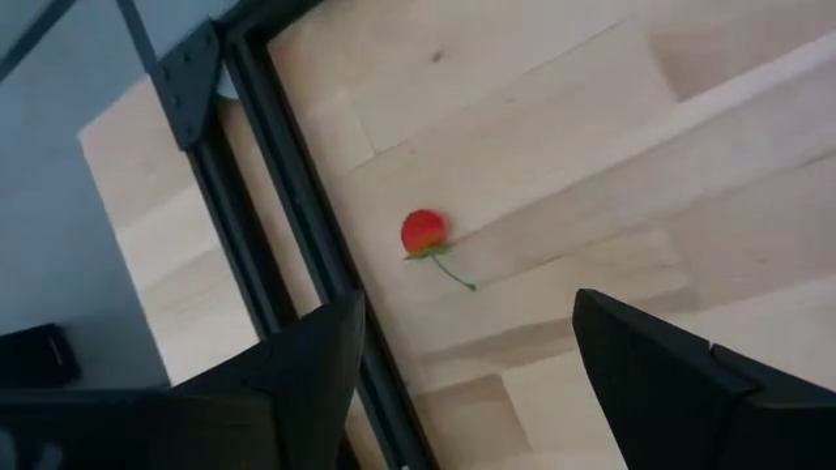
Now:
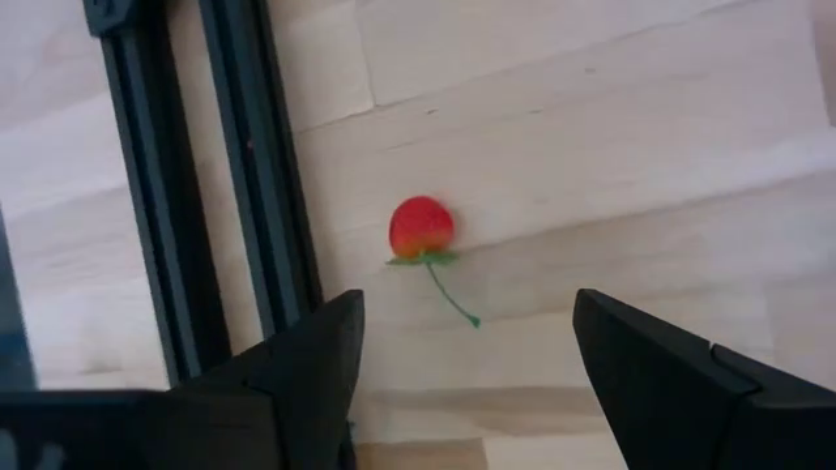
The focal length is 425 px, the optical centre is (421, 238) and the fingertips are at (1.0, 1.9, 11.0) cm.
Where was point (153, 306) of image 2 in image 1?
[253, 327]
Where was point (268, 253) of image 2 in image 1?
[325, 275]
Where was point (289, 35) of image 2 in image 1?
[308, 119]
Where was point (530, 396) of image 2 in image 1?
[525, 333]
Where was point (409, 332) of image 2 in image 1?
[432, 306]
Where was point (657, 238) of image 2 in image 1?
[582, 203]
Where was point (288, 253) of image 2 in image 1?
[338, 271]
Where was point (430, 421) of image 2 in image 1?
[460, 367]
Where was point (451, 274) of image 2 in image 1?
[450, 258]
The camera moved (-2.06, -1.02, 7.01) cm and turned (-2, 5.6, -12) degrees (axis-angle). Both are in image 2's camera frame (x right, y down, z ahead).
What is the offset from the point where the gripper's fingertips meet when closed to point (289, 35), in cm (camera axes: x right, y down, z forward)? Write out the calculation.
Same point in image 1: (308, 119)
Lens distortion: small
Without the rotation = (308, 119) rotated by (2, -5.6, 12) degrees = (291, 73)
Shift in y = 73 - 35 = 38 px
Pixels from centre = 73 - 238 = -165 px
Depth = (focal length * move down - pixels from centre * move ahead) / shift = (425 * (-1.02) - (-165) * 7.01) / 38 = (-433.5 - (-1156.65)) / 38 = 723.15 / 38 = 19.0 cm
Right of the camera = (x - centre x) * depth / focal length = (289 - 421) * 19.0 / 425 = -5.9 cm
Down from the camera = (y - centre y) * depth / focal length = (35 - 238) * 19.0 / 425 = -9.1 cm
Offset = (right, down, depth) - fingertips = (-5.9, -9.1, 19.0) - (1.0, 1.9, 11.0) = (-6.9, -11.0, 8.0) cm
Would closing now pinch that exact spot? no
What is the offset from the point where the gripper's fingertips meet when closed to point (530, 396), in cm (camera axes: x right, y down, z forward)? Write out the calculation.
Same point in image 1: (525, 333)
Lens distortion: small
Without the rotation = (525, 333) rotated by (2, -5.6, 12) degrees = (462, 331)
Shift in x = 462 - 530 = -68 px
Pixels from centre = 462 - 421 = 41 px
Depth = (focal length * move right - pixels from centre * move ahead) / shift = (425 * (-2.06) - 41 * 7.01) / (-68) = (-875.5 - 287.41) / (-68) = -1162.91 / (-68) = 17.1 cm
Right of the camera = (x - centre x) * depth / focal length = (530 - 421) * 17.1 / 425 = 4.4 cm
Down from the camera = (y - centre y) * depth / focal length = (396 - 238) * 17.1 / 425 = 6.4 cm
Offset = (right, down, depth) - fingertips = (4.4, 6.4, 17.1) - (1.0, 1.9, 11.0) = (3.4, 4.5, 6.1) cm
Would closing now pinch that exact spot? no
